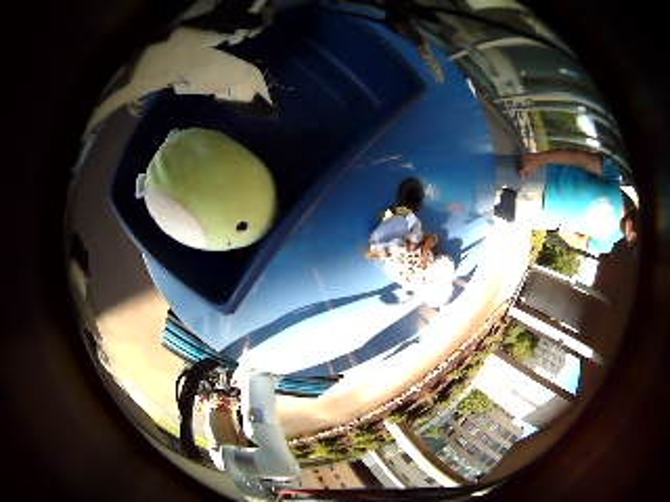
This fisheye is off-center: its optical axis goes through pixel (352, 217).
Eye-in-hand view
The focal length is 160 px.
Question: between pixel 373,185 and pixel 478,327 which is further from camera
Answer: Pixel 478,327.

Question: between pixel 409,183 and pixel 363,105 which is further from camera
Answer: Pixel 409,183.

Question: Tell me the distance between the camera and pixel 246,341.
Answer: 239 millimeters.

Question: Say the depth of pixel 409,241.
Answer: 221 millimeters.

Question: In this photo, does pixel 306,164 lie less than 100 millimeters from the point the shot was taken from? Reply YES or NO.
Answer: NO.

